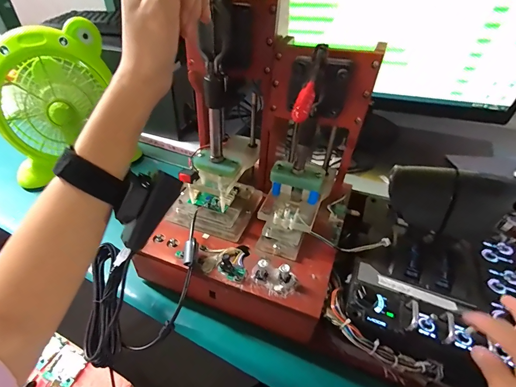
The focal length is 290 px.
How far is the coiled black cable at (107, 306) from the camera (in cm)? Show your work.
Opposite edges: (111, 243), (98, 367)
Physical size ≈ 14.9 cm
Size in pixels = √((111 - 98)² + (367 - 243)²) = 125 px
Depth = focal length · physical size / size in pixels = 290 · 14.9 / 125 = 34.6 cm
